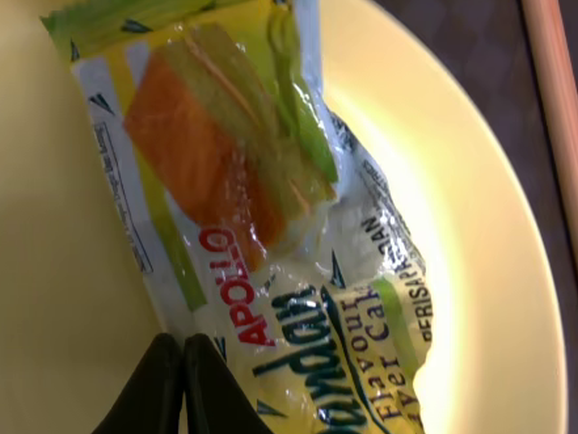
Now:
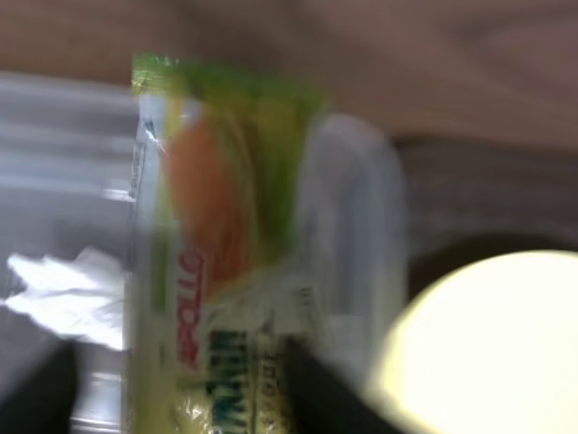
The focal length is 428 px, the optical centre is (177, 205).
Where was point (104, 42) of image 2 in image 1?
out of view
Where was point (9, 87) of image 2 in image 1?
out of view
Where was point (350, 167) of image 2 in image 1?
out of view
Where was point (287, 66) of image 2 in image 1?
out of view
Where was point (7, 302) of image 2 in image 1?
out of view
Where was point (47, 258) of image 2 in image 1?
out of view
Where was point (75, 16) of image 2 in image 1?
out of view
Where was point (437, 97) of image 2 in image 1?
out of view
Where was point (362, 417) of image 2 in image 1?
on the gripper
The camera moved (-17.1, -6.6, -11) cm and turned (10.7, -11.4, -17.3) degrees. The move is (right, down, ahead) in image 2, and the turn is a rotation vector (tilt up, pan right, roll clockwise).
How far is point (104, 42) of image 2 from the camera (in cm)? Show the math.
In image 1: out of view, so can't triangulate
Depth by eye ≈ 25.1 cm
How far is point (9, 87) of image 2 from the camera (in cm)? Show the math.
In image 1: out of view, so can't triangulate
Depth by eye ≈ 24.2 cm
